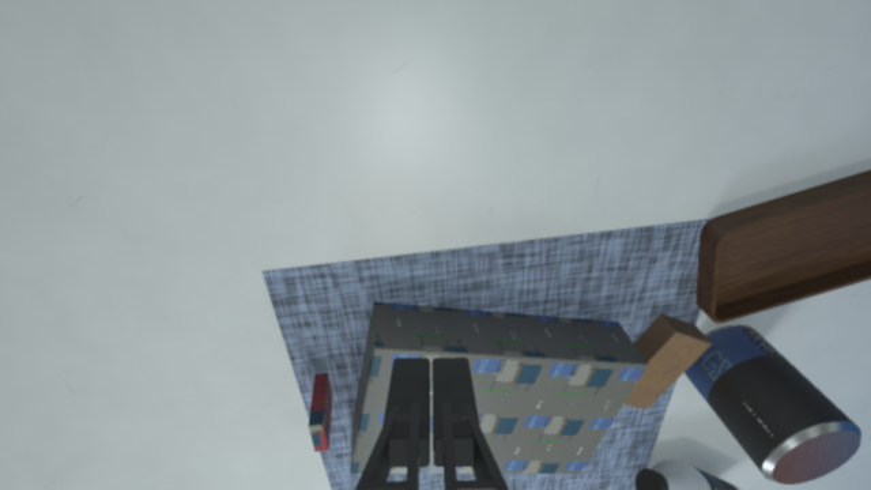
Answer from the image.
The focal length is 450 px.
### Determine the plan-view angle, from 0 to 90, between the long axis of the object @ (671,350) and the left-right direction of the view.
Roughly 64°

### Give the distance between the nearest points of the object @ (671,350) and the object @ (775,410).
Roughly 12 millimetres

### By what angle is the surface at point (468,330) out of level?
Roughly 90°

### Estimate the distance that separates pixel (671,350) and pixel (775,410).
Roughly 78 millimetres

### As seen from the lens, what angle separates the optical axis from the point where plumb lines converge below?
Roughly 33°

